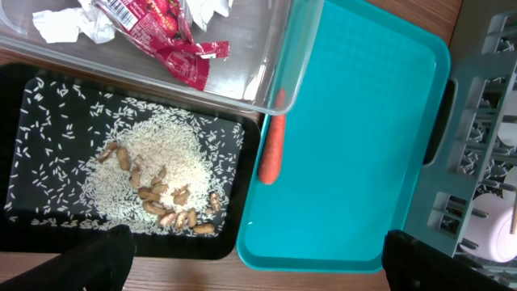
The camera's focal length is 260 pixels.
Q: Are the fingers to the left of the orange carrot @ (271, 153)?
A: yes
Q: For the orange carrot @ (271, 153) to end up at the red wrapper @ (166, 40), does it shift right or left?
A: left
Q: do the fingertips undershoot the red wrapper @ (166, 40) when the gripper goes 130 millimeters forward?
A: yes
Q: The red wrapper @ (166, 40) is the goal: which vertical direction on screen gets the orange carrot @ (271, 153) there?
A: up
Q: Assess: does a 600 millimeters forward motion of the gripper take the fingertips past the orange carrot @ (271, 153)?
A: yes
